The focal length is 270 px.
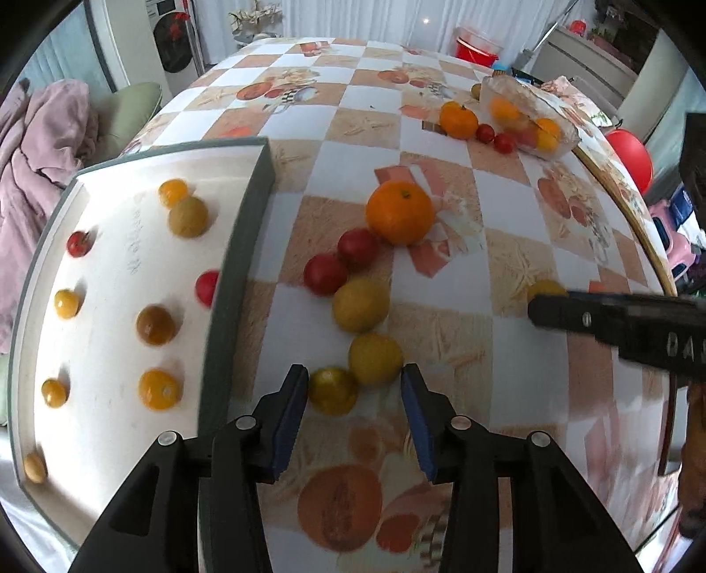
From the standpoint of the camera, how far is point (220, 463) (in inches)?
2.18

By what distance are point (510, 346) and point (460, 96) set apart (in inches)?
12.40

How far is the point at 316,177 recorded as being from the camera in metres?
0.179

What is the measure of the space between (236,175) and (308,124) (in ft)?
0.291

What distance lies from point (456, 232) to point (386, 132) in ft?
0.383

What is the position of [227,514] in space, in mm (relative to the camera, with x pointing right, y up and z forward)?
(-28, -46, 41)

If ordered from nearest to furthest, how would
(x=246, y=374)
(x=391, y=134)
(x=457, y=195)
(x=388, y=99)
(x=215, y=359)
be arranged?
(x=215, y=359)
(x=246, y=374)
(x=457, y=195)
(x=391, y=134)
(x=388, y=99)

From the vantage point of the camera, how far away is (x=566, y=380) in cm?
13.4

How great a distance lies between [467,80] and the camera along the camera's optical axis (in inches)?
11.34

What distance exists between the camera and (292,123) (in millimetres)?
205

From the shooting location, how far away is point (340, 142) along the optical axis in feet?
0.644

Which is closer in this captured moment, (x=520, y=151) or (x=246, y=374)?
(x=246, y=374)

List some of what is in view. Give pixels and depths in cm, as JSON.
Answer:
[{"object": "yellow fruit", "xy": [375, 357], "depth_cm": 11.6}, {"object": "small yellow tomato", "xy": [332, 390], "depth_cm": 11.4}, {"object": "tray", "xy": [238, 246], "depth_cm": 12.5}]

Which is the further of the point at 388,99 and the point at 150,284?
the point at 388,99

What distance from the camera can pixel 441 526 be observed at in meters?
0.103

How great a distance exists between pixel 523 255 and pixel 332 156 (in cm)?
16.1

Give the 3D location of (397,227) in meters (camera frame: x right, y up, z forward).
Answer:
(0.022, 0.039, 0.140)

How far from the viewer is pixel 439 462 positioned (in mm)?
63
